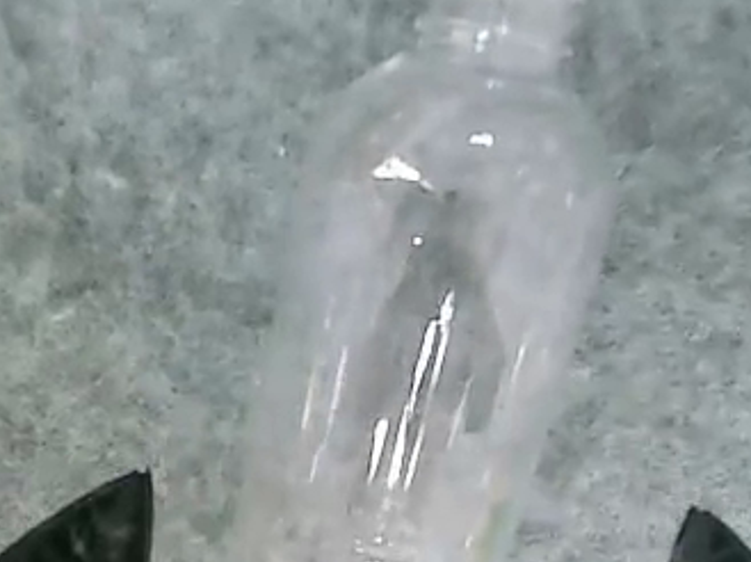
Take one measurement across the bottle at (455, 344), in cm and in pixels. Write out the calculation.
Physical span ≈ 5.0 cm
Endpoints: (279, 305), (564, 369)
Span in pixels = √((564 − 279)² + (369 − 305)²) = 292 px
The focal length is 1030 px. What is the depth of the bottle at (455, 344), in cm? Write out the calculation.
Distance from the camera = focal length × physical span / span in pixels = 1030 × 5.0 / 292 = 17.6 cm
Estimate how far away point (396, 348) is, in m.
0.173
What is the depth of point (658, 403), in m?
0.179
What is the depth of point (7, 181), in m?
0.160
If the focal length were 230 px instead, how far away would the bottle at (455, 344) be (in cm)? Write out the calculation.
Distance from the camera = focal length × physical span / span in pixels = 230 × 5.0 / 292 = 3.9 cm
